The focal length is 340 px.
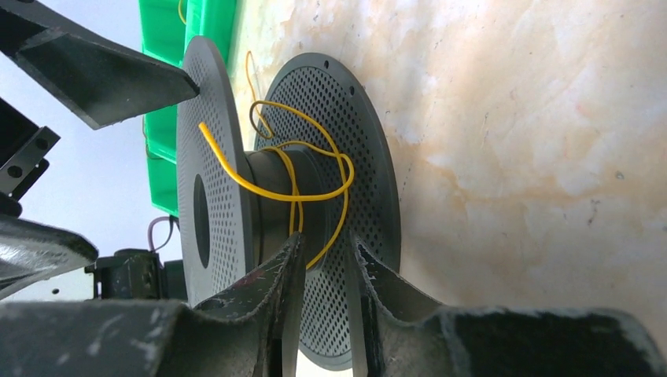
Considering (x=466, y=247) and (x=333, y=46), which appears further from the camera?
(x=333, y=46)

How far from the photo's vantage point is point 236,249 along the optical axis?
13.8cm

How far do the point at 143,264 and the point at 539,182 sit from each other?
490mm

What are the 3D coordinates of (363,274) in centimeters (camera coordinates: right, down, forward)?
(0.8, 2.3, 9.5)

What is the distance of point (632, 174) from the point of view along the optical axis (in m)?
0.074

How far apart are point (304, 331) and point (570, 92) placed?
201 millimetres

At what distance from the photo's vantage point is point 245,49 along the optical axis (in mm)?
316

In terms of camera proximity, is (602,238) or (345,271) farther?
(345,271)

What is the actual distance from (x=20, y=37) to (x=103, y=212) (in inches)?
25.68

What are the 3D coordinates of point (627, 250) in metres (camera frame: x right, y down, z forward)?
(0.066, 0.013, 0.076)

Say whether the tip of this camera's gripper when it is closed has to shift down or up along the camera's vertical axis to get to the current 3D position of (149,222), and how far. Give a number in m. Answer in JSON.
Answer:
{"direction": "down", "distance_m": 0.050}

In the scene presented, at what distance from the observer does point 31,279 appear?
10.9 cm

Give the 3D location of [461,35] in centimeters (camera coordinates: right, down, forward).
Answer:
(4.2, -5.1, 11.1)

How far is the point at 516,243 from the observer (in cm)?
9.9

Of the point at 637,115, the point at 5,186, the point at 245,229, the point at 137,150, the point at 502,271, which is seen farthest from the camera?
the point at 137,150

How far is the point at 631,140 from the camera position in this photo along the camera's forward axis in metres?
0.074

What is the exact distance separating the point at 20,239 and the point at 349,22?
15.4cm

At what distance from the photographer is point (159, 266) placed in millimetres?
477

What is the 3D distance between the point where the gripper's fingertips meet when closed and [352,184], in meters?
0.032

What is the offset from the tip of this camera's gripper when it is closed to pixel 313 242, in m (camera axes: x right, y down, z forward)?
(-0.007, 0.008, 0.043)

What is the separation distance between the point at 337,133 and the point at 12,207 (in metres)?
0.155

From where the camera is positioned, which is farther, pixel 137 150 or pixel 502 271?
pixel 137 150

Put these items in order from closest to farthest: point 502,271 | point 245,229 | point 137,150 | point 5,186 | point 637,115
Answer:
1. point 637,115
2. point 502,271
3. point 245,229
4. point 5,186
5. point 137,150

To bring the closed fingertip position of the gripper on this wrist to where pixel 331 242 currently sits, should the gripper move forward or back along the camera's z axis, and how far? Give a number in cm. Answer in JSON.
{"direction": "forward", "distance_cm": 3.4}

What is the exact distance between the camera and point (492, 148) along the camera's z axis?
104 millimetres

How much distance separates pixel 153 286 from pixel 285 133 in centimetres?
35.1

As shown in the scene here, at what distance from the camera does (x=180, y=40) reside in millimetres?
380
